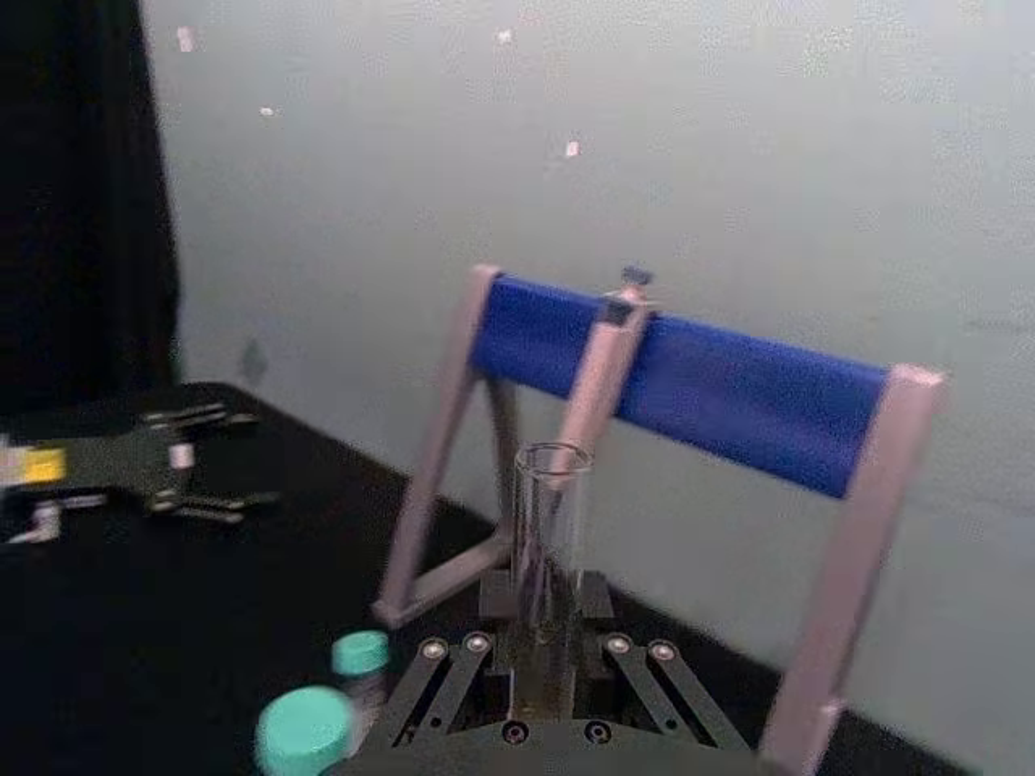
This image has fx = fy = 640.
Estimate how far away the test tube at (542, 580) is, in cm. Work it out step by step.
Physical size ≈ 1.5 cm
Opposite edges: (512, 579), (581, 583)
Size in pixels = √((581 - 512)² + (583 - 579)²) = 69 px
Distance = focal length · physical size / size in pixels = 640 · 1.5 / 69 = 13.9 cm
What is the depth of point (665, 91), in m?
0.458
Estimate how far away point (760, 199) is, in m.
0.434
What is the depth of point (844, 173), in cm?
39.9
